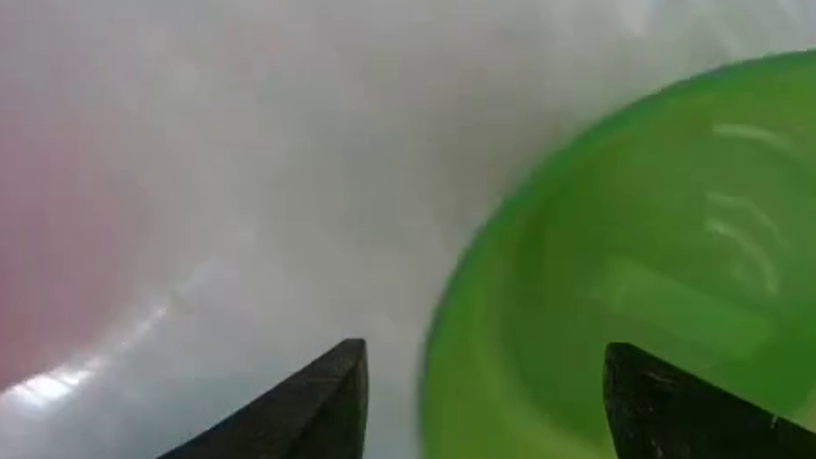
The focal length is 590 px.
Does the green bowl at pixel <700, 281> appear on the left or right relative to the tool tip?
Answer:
Right
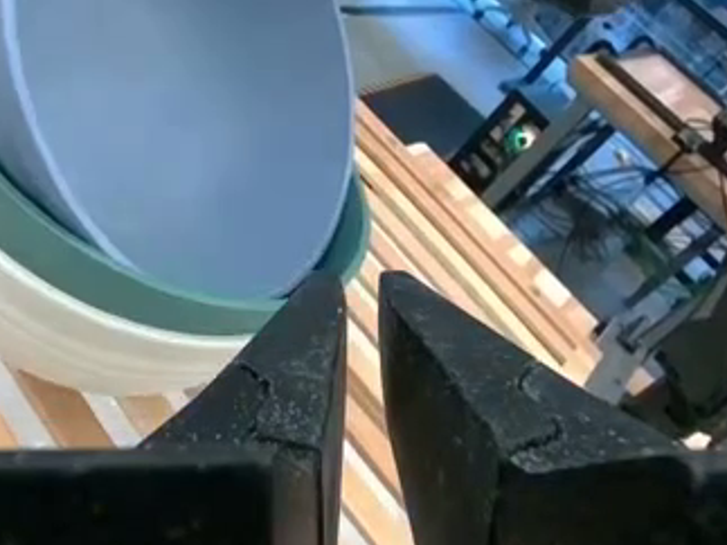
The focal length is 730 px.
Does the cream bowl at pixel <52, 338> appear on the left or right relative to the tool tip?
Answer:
Left
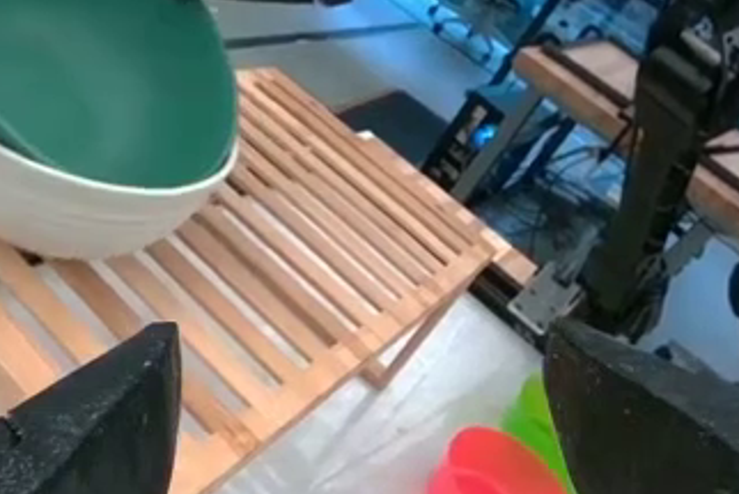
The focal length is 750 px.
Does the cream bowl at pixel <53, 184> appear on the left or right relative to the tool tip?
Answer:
Left
